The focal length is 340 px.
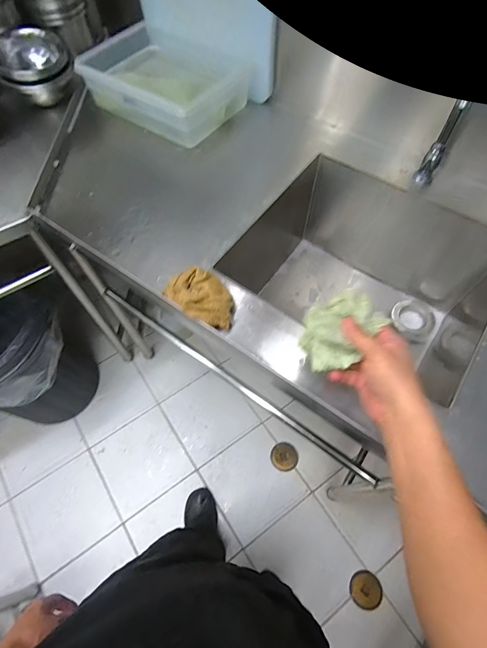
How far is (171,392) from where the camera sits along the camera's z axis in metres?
1.403

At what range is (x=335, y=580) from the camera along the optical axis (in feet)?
3.695

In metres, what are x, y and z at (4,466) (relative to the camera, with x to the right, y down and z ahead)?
(-0.878, 0.525, 1.259)

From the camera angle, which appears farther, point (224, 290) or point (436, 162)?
point (436, 162)

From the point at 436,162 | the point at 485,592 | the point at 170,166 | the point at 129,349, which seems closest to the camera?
the point at 485,592

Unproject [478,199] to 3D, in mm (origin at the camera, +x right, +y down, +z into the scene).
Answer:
(528, -280, 771)

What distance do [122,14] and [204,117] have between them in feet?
2.324

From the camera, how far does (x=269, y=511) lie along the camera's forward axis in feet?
3.951

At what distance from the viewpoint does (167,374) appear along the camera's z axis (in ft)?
4.667

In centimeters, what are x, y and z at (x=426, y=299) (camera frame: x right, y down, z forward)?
(51.5, -6.8, 96.3)

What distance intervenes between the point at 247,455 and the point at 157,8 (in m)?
1.402

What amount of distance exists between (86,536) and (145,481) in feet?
0.804

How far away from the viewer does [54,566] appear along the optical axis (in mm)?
1123

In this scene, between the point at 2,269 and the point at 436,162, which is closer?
the point at 436,162

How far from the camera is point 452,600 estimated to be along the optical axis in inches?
11.44

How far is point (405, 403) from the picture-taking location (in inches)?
13.93

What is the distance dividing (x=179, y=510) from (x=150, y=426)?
320 millimetres

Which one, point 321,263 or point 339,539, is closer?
point 321,263

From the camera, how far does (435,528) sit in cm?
31.7

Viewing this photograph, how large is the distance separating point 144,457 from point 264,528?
1.658 feet

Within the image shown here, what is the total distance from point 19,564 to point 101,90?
1.465 metres

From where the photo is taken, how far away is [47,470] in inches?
49.81

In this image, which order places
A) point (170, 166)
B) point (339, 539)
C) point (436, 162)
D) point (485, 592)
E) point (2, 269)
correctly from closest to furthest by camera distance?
point (485, 592) < point (436, 162) < point (170, 166) < point (2, 269) < point (339, 539)
